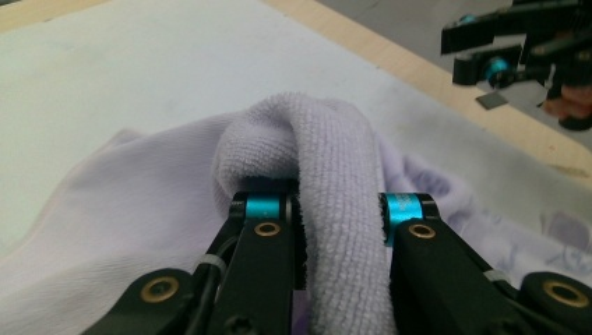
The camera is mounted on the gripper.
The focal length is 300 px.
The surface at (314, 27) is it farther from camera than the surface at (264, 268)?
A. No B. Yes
B
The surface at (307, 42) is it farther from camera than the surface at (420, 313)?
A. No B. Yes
B
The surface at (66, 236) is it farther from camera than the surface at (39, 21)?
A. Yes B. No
B
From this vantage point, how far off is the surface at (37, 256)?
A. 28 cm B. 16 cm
B
